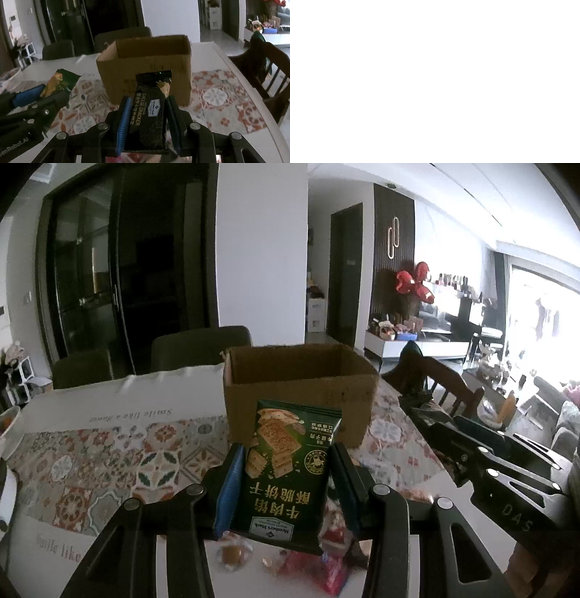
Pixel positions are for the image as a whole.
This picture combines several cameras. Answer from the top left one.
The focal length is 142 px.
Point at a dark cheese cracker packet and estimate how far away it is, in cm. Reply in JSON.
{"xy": [150, 109], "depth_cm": 10.2}
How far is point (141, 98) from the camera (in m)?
0.113
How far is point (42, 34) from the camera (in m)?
1.624
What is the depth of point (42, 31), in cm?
161.8
